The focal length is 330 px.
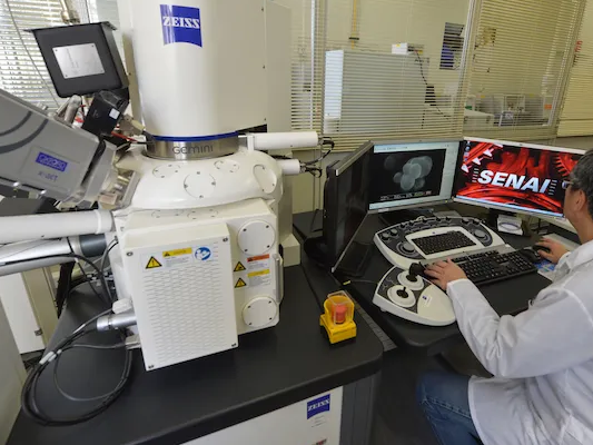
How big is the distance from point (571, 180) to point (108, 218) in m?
1.16

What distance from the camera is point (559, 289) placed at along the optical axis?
767mm

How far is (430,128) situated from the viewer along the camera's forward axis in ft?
7.05

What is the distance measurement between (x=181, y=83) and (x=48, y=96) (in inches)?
38.1

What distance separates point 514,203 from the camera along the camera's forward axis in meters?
1.57

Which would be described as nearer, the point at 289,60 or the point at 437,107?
the point at 289,60

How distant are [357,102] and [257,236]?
1410 mm

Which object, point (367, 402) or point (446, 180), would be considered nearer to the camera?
point (367, 402)

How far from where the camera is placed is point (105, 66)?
725 millimetres

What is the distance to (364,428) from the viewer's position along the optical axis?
35.5 inches

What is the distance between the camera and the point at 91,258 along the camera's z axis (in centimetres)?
80

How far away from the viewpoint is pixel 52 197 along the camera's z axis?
0.61 meters

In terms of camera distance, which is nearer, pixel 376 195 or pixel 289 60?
pixel 289 60

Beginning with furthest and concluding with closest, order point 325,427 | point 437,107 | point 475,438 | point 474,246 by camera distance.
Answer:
point 437,107, point 474,246, point 475,438, point 325,427

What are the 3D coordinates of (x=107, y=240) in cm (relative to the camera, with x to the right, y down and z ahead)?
(-43, 4, 77)

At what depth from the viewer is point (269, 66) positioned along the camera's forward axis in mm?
1025

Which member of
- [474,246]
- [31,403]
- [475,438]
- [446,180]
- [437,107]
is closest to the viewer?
[31,403]

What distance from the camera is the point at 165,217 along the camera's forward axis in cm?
71

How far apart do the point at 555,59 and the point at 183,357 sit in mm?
3171

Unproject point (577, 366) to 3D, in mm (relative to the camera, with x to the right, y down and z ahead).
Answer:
(685, 349, 799)

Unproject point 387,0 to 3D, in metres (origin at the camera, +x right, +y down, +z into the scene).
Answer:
(0.51, -1.24, 1.78)

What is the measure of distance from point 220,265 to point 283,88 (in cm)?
73

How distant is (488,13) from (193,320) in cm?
248
